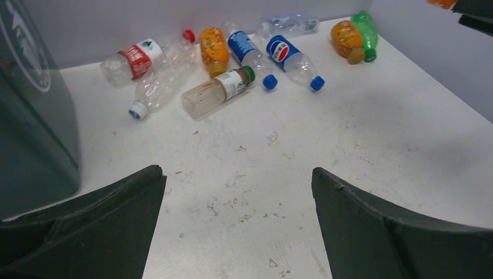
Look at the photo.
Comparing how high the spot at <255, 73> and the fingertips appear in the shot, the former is higher.
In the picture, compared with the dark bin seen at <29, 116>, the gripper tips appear lower.
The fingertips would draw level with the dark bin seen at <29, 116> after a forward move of 11.3 cm.
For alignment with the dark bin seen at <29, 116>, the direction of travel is left.
